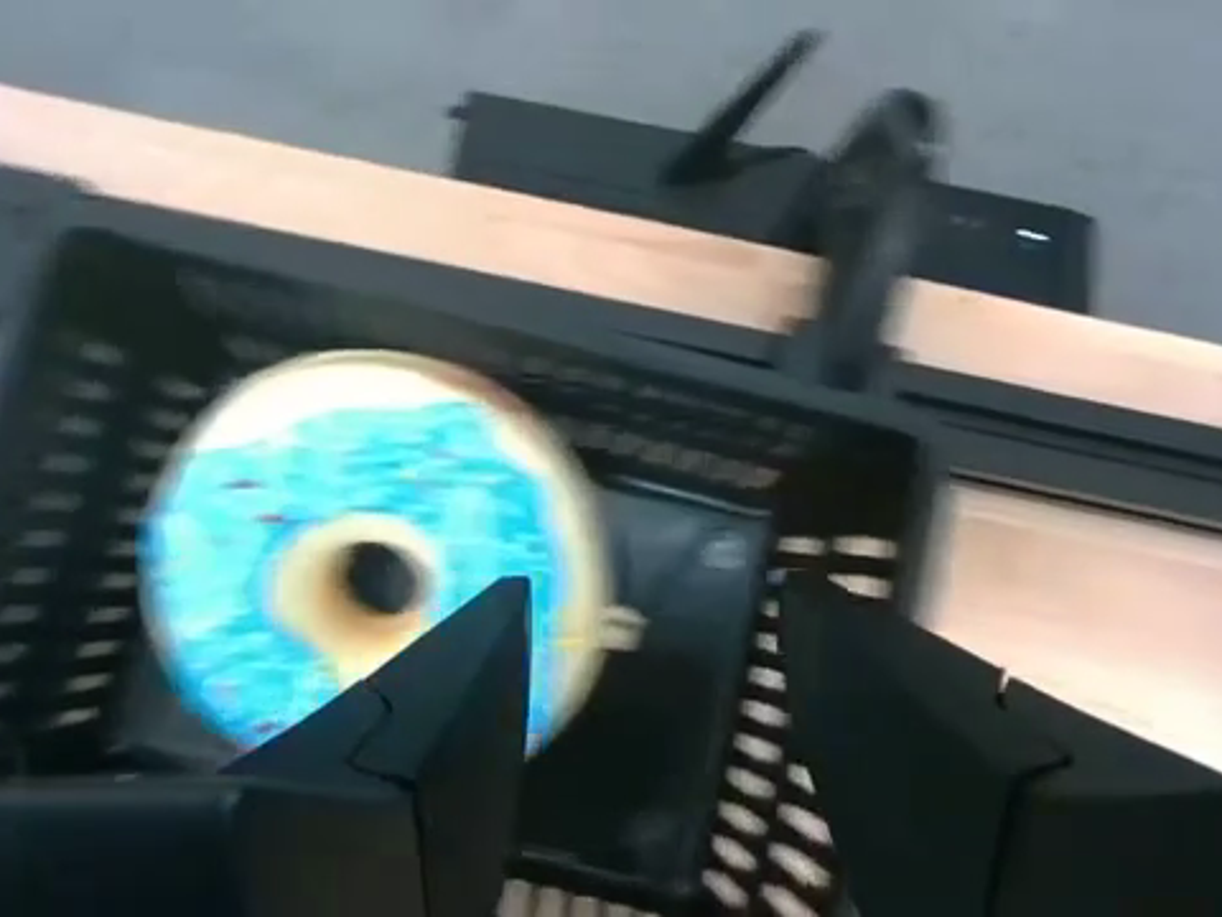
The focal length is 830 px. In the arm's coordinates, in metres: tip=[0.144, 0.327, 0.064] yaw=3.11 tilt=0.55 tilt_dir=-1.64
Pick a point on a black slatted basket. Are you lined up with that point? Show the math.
Black slatted basket: pixel (179, 296)
Where the gripper would land: (630, 619)
Gap right in the picture ≈ -0.085 m
Gap up in the picture ≈ 0.057 m
Picture right, in the arm's axes = (cos(yaw), sin(yaw)) = (cos(3.11), sin(3.11)) = (-1.000, 0.032)
Picture up, in the arm's axes = (-sin(yaw), cos(yaw)) = (-0.032, -1.000)
Move = gap right * picture right + gap up * picture up = -0.085 * (-1.000, 0.032) + 0.057 * (-0.032, -1.000) = (0.083, -0.060) m
Target = tip + move = (0.144, 0.327) + (0.083, -0.060) = (0.227, 0.267) m
Distance to move = sqrt(0.083^2 + (-0.060)^2) = 0.102 m
Lined up (within 0.02 m)? 0.102 >= 0.02, so no
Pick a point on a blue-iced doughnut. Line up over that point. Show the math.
Blue-iced doughnut: pixel (365, 444)
Where the gripper would land: (630, 619)
Gap right in the picture ≈ -0.047 m
Gap up in the picture ≈ 0.028 m
Picture right, in the arm's axes = (cos(yaw), sin(yaw)) = (cos(3.11), sin(3.11)) = (-1.000, 0.032)
Picture up, in the arm's axes = (-sin(yaw), cos(yaw)) = (-0.032, -1.000)
Move = gap right * picture right + gap up * picture up = -0.047 * (-1.000, 0.032) + 0.028 * (-0.032, -1.000) = (0.046, -0.030) m
Target = tip + move = (0.144, 0.327) + (0.046, -0.030) = (0.190, 0.297) m
Distance to move = sqrt(0.046^2 + (-0.030)^2) = 0.055 m
Lined up before the move (within 0.02 m)? 0.055 >= 0.02, so no
